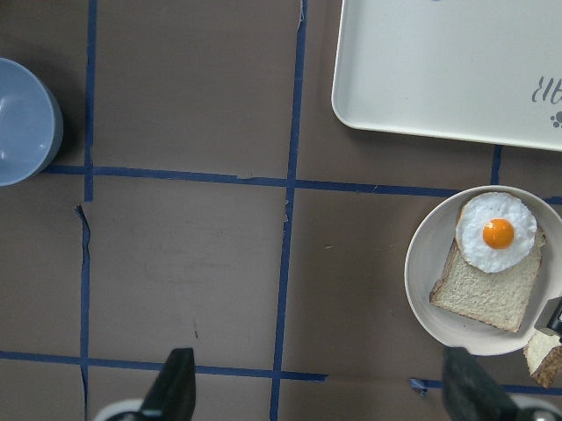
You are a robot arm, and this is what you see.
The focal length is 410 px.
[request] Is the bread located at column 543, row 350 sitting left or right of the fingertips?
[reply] I'd say right.
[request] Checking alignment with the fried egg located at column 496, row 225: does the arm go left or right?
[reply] Right, as far as I can tell.
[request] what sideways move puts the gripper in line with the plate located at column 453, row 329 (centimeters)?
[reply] Roughly 19.1 centimeters to the right.
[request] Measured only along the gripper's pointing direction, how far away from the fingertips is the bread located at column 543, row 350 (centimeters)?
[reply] Looks like 18.9 centimeters.
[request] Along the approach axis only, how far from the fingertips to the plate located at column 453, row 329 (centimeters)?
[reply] Approximately 31.5 centimeters.
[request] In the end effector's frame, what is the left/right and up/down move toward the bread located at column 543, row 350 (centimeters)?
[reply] Shift 21.7 centimeters to the right and 8.6 centimeters down.
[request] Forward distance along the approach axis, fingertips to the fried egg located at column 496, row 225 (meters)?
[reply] The fried egg located at column 496, row 225: 0.292 meters.
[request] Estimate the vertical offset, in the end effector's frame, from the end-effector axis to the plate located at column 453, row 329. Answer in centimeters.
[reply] The gripper's vertical error to the plate located at column 453, row 329, expressed in its own frame, is 11.8 centimeters down.
